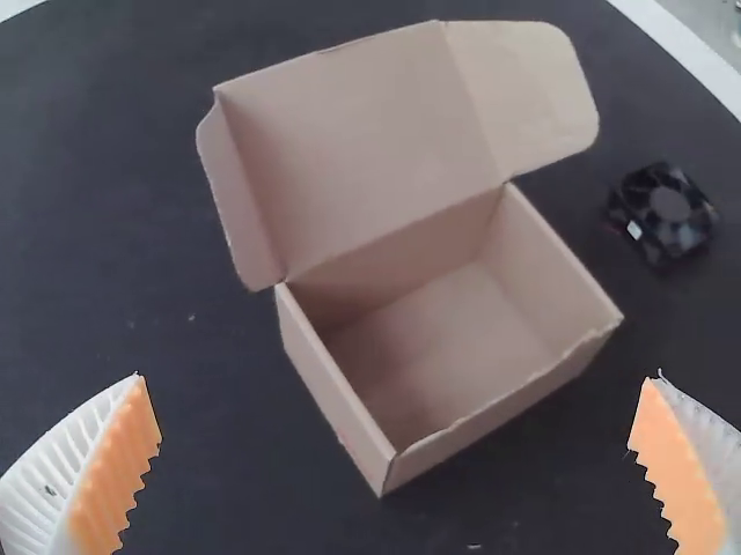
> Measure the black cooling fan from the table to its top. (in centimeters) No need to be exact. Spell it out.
Four centimetres.
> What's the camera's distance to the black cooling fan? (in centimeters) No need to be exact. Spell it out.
Fifty-one centimetres.
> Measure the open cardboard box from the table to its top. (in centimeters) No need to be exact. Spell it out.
Eighteen centimetres.
